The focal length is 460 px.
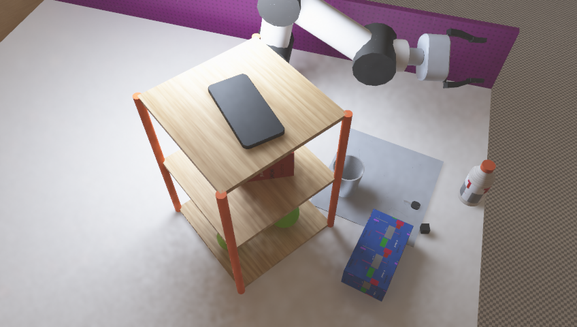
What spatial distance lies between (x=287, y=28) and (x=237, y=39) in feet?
1.406

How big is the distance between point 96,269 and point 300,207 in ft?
1.594

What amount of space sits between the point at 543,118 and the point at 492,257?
2.713ft

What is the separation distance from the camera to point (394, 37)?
109.1 centimetres

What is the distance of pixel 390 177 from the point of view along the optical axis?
1187 millimetres

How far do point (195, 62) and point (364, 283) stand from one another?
2.847 feet

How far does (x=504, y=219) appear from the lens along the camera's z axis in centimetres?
185.2

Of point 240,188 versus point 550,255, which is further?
point 550,255

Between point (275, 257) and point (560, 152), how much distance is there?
1.617m

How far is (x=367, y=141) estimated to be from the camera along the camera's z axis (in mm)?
1257

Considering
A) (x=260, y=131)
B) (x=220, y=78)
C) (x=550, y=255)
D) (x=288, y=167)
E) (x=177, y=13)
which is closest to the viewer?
(x=260, y=131)

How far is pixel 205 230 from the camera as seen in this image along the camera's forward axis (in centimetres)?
108.6

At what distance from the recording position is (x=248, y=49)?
89.0cm

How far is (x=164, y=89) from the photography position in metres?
0.825

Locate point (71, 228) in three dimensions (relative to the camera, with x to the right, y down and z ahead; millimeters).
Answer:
(-518, 155, 1099)

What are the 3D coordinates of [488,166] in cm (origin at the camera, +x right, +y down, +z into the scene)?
(45.4, 0.7, 104.4)

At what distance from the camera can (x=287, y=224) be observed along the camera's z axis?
3.457 ft

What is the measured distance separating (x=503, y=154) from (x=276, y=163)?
4.937ft

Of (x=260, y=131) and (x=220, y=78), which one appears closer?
(x=260, y=131)

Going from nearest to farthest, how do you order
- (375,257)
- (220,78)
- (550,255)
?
1. (220,78)
2. (375,257)
3. (550,255)

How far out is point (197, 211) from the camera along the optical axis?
111.7 centimetres

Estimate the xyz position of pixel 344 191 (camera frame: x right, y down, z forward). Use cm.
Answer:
(13.7, 6.9, 112.2)

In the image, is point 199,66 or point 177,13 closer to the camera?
point 199,66
